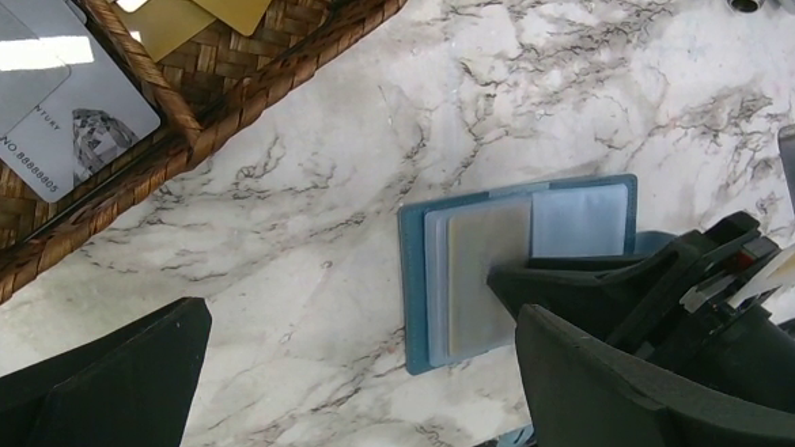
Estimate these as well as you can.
<question>Tell me which way, left or right, the TCP should go for the brown woven basket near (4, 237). Answer in a sentence.</question>
<answer>With the gripper as reference, the brown woven basket sits to the left.</answer>
<question>How far forward of the tool tip is the brown woven basket, along the tool axis? Report lengths in cm. Answer in a sentence.</question>
<answer>In the gripper's forward direction, the gap from the tips to the brown woven basket measures 5.6 cm.</answer>
